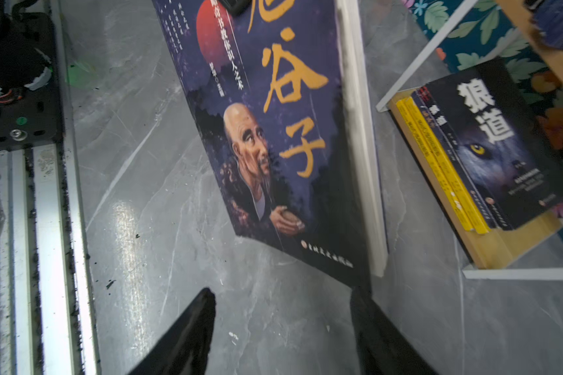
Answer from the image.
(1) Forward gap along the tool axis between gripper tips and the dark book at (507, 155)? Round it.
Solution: 22cm
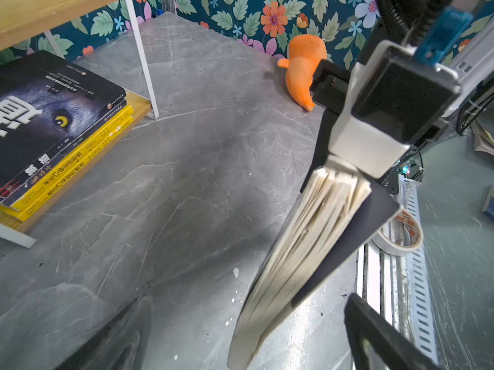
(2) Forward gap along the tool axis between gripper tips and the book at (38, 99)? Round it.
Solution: 25cm
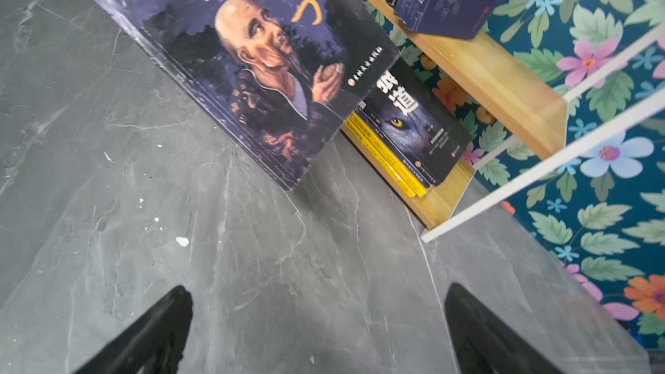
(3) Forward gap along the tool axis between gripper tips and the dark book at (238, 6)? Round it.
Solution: 14cm
